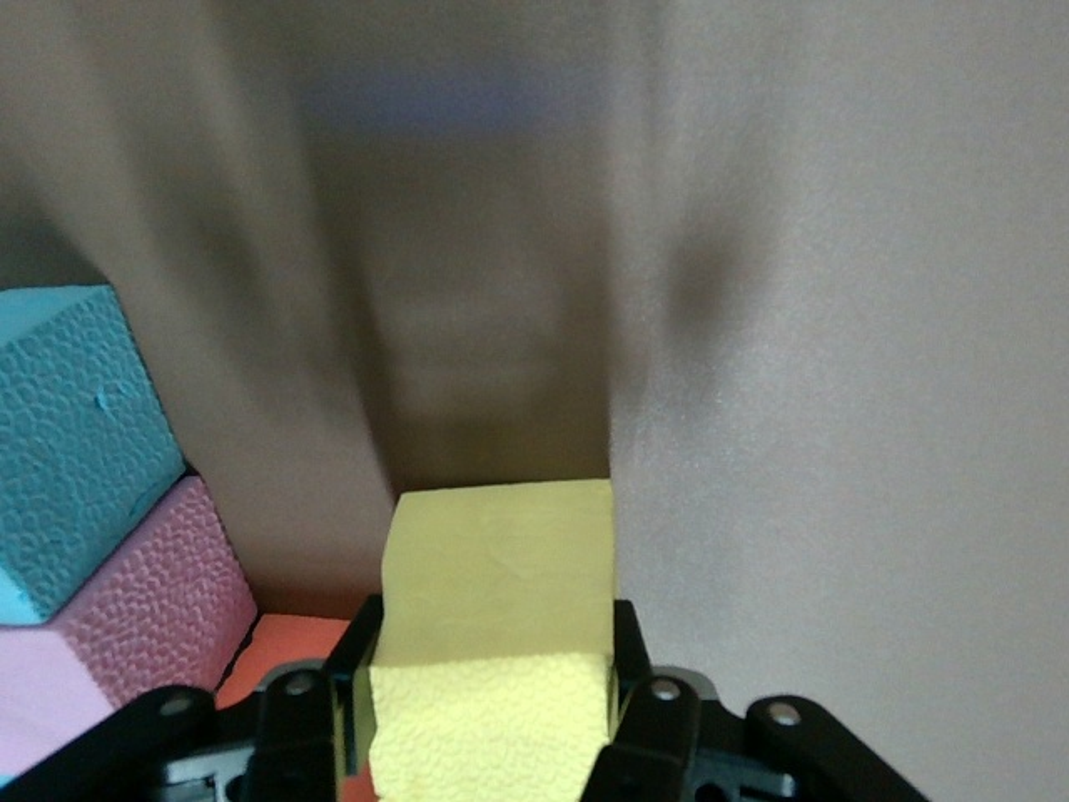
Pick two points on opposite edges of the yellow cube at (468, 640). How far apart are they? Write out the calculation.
Actual size: about 4.8 cm
Edge pixels: (378, 640), (613, 640)
Apparent size = 613 - 378 = 235 px
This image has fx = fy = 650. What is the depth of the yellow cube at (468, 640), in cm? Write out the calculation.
Distance = focal length * actual size / apparent size = 650 * 4.8 / 235 = 13.3 cm
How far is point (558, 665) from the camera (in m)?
0.126
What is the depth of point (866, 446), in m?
0.167
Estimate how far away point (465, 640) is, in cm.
13.1
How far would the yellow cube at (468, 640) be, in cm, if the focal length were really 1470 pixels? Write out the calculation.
Distance = focal length * actual size / apparent size = 1470 * 4.8 / 235 = 30.0 cm
